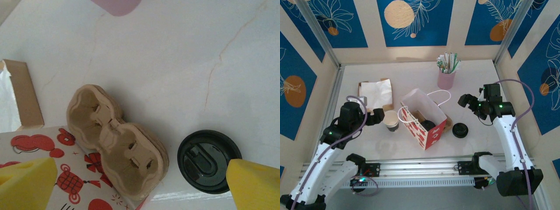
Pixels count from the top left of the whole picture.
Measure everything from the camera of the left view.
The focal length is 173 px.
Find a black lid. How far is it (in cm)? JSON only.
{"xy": [209, 161], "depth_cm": 23.4}
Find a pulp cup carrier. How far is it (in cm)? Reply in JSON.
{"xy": [116, 140], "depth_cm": 28.2}
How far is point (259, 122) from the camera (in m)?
0.231
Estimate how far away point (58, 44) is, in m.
0.438
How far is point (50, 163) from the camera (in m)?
0.089
